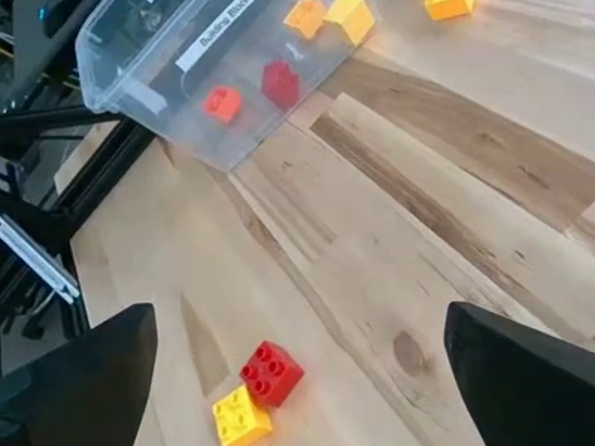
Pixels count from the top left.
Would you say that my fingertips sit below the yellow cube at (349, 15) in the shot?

yes

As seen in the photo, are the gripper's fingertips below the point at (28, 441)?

no

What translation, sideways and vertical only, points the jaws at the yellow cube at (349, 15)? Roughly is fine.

3 inches to the right, then 4 inches up

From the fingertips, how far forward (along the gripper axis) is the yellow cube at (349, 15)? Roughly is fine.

roughly 14 inches

